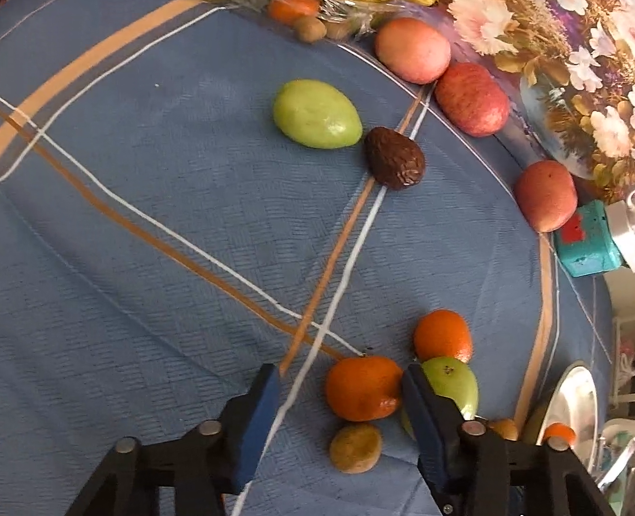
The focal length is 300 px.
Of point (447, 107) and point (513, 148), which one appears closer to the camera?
point (447, 107)

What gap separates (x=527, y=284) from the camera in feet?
0.729

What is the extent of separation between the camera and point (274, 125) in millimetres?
162

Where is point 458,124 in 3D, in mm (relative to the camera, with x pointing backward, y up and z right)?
(-243, 133, 132)

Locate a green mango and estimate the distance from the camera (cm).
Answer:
[450,385], 10.9 cm

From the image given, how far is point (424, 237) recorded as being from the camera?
0.184 m

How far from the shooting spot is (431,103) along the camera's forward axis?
24.1 centimetres

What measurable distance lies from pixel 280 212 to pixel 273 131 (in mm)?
53

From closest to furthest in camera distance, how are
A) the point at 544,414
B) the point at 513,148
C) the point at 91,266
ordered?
the point at 91,266, the point at 544,414, the point at 513,148

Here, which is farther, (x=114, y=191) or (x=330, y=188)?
(x=330, y=188)

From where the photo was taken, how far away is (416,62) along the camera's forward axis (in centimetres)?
21.3

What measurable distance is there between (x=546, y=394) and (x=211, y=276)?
279 mm

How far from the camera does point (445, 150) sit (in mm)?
222

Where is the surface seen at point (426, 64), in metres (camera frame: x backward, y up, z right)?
(-0.212, 0.177, 0.092)

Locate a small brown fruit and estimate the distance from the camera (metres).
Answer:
(355,446), 0.111 metres

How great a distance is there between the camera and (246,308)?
0.128 meters

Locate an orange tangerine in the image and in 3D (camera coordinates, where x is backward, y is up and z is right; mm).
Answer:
(362,389), at (-114, -54, 18)

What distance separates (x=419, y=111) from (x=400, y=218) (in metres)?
0.118

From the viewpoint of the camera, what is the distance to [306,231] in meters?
0.150

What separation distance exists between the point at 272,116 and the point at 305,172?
0.043 metres
